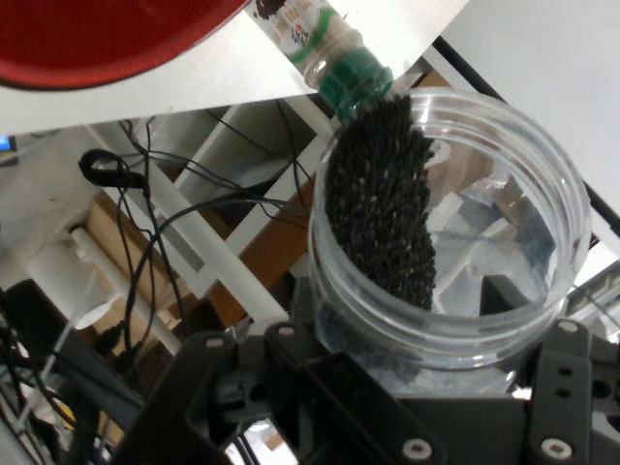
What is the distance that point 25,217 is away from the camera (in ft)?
4.87

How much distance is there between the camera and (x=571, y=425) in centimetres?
10.2

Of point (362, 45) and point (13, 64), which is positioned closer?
point (13, 64)

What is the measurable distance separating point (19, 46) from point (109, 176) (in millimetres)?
495

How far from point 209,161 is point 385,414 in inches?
53.78

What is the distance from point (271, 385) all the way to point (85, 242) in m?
1.73

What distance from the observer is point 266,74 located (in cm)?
45.4

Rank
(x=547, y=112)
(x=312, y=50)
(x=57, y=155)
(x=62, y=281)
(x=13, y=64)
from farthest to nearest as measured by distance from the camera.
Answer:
(x=62, y=281) → (x=57, y=155) → (x=547, y=112) → (x=312, y=50) → (x=13, y=64)

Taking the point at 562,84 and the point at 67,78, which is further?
the point at 562,84

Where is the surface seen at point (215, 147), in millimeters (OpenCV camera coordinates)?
(-224, -199, 1384)

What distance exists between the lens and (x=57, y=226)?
64.67 inches

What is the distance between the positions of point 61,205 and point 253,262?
551 mm

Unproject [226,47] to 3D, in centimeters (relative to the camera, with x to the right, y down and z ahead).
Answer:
(-5.4, -11.7, 37.4)

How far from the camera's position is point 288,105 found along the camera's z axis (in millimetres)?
1272

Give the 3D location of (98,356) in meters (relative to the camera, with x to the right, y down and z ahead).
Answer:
(-0.181, 0.106, 0.502)

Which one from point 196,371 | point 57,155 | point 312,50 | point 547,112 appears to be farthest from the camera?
point 57,155

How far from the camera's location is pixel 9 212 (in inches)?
55.35

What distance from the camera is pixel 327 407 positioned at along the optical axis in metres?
0.11

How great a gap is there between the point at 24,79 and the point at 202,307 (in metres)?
1.48

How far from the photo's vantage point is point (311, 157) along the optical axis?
125.6cm

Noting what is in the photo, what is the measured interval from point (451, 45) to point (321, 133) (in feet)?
1.25

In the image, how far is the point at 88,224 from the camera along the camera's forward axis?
1748 millimetres

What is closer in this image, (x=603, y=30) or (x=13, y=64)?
(x=13, y=64)
